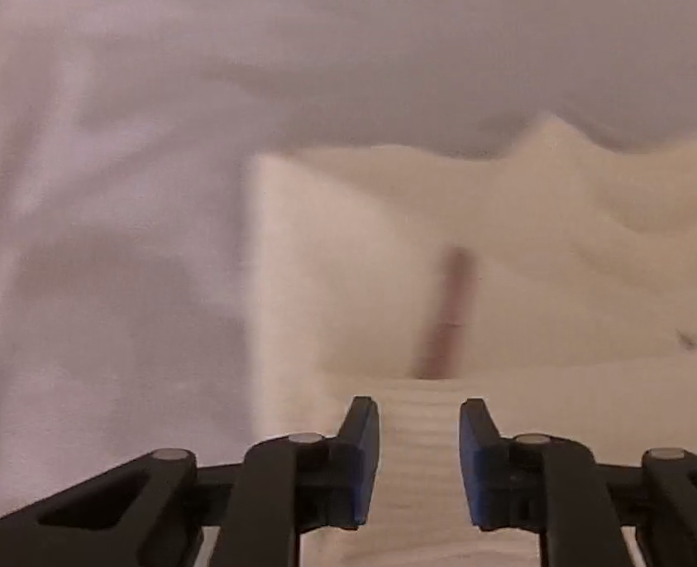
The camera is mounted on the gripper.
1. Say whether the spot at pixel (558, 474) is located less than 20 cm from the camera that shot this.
Yes
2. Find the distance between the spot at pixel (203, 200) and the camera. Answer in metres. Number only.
0.268
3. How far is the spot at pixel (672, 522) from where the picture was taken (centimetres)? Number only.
7.3
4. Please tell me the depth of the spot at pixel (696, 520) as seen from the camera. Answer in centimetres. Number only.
6.8
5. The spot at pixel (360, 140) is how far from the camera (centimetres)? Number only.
30.1
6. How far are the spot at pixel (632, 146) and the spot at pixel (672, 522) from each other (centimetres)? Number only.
32.5
